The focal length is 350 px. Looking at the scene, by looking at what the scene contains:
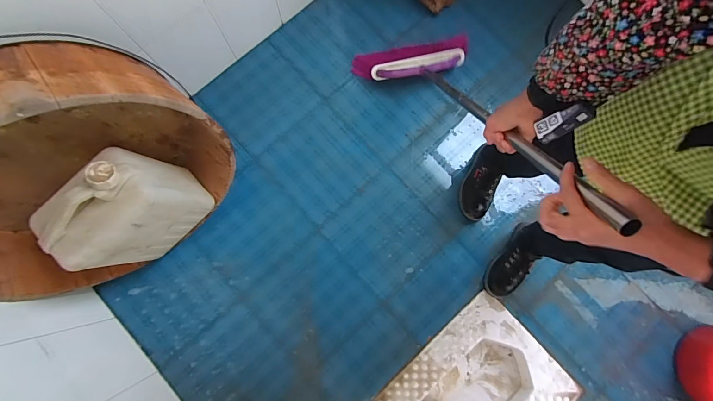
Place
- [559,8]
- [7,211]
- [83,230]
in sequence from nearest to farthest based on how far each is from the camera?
1. [83,230]
2. [7,211]
3. [559,8]

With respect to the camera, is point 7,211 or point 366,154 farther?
point 366,154

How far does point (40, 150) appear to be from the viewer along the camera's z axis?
0.73 meters

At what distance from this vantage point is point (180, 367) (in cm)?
98.2

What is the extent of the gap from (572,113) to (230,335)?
0.98m

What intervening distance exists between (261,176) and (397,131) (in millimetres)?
448

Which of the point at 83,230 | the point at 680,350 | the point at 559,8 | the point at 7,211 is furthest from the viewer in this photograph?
the point at 559,8

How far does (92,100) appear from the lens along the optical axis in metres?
0.55

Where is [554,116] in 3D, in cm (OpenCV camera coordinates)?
(26.4, -11.2, 46.0)

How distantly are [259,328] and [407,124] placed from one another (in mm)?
760

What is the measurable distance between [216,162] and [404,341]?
28.43 inches

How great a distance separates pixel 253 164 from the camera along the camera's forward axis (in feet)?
3.49

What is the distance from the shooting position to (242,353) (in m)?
0.98

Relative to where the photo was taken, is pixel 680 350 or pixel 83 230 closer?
pixel 83 230

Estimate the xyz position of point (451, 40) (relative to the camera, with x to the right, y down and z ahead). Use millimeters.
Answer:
(309, -517, 1122)

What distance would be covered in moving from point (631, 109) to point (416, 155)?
642mm

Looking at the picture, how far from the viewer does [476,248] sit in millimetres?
1032

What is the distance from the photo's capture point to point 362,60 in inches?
43.44

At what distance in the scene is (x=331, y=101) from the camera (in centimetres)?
110.5

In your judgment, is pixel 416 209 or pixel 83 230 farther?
pixel 416 209

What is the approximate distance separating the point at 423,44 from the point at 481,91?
0.25 meters

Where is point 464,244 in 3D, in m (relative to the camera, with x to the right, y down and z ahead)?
(0.322, 0.132, 1.036)

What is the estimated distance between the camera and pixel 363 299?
101.4cm
